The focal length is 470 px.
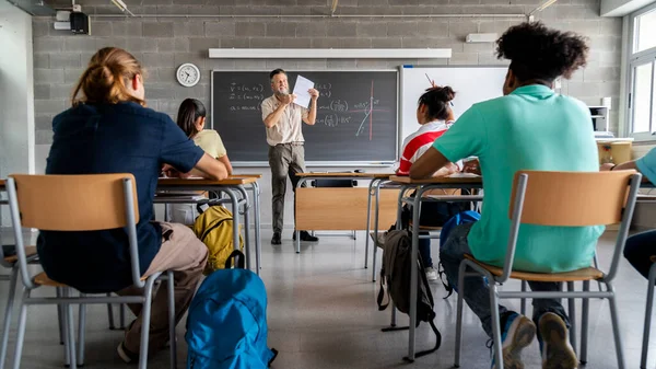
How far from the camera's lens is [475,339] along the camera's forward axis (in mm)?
1952

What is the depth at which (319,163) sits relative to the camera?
5.55 metres

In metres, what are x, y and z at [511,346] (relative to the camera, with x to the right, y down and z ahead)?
(0.53, 0.46, 1.34)

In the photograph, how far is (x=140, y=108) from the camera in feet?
4.39

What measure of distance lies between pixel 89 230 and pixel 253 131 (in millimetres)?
4332

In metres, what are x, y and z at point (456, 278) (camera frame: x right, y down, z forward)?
(0.46, 0.34, 1.67)

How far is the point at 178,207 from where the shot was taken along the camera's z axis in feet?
8.63

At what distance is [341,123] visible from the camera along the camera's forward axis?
18.1 ft

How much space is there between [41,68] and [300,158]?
3.30 m

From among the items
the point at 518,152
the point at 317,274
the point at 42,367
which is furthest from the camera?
the point at 317,274

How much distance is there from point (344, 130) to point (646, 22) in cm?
361

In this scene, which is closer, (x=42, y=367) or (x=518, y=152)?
(x=518, y=152)

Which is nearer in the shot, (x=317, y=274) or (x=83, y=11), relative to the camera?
(x=317, y=274)

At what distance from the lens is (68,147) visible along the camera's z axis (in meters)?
1.30

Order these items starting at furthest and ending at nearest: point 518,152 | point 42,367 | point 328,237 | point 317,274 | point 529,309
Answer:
1. point 328,237
2. point 317,274
3. point 529,309
4. point 42,367
5. point 518,152

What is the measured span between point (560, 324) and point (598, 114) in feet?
15.4

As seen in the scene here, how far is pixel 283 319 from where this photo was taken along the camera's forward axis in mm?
2193

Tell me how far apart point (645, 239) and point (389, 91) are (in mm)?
4034

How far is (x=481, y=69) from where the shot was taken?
5.51m

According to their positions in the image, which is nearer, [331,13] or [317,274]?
[317,274]

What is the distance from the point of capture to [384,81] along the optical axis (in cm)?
550

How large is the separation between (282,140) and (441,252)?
312 centimetres

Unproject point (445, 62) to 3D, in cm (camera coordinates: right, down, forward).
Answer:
(138, -143, 550)
